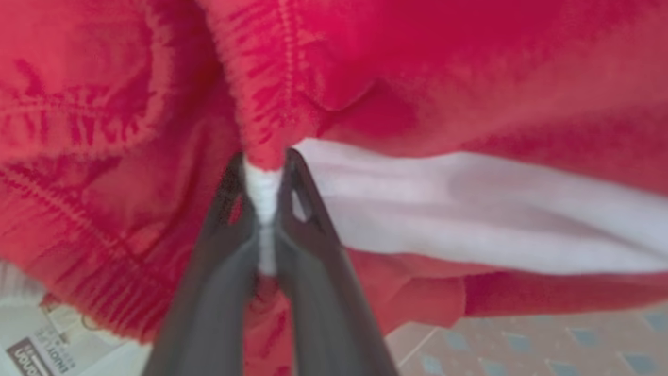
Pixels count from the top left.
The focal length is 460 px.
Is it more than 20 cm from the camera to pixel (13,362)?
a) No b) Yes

a

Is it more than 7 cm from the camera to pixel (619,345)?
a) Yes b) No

a

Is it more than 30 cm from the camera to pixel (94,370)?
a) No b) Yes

a

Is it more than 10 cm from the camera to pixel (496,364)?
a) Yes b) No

a

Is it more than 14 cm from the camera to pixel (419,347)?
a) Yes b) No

a

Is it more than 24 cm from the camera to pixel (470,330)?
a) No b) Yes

a

